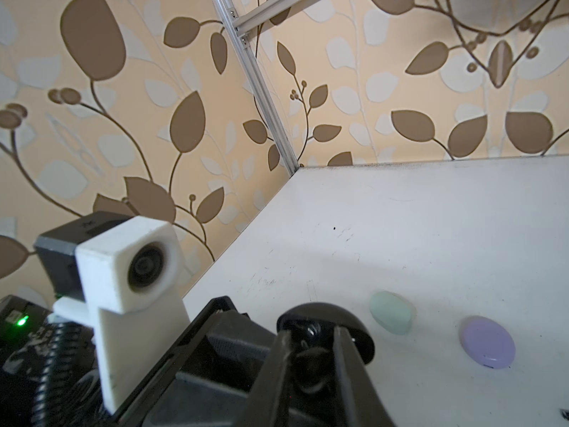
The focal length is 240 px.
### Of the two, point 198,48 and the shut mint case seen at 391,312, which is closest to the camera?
The shut mint case seen at 391,312

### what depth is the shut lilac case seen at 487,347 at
About 0.243 m

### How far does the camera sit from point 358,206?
About 0.550 m

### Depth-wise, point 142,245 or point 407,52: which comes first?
Point 142,245

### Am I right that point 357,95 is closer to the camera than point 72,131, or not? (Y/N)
N

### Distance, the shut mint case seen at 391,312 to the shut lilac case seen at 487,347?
About 0.106 m

